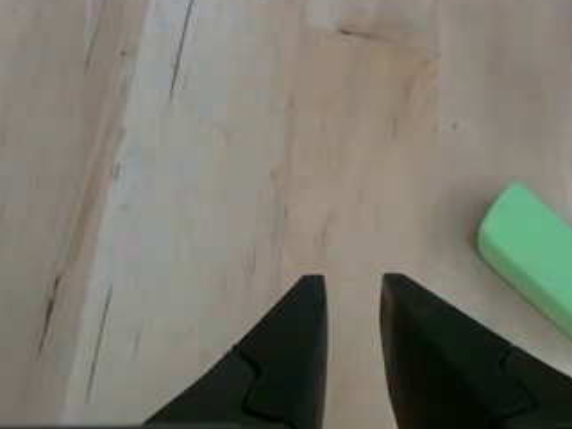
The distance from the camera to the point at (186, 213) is 150 millimeters.
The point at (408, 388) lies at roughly 94 millimeters from the camera.
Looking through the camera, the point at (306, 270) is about 152 millimeters away.
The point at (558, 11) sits 198 millimeters from the camera.
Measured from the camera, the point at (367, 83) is 173 millimeters away.
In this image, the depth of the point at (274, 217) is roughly 154 millimeters.
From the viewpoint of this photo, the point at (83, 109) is 154 millimeters away.
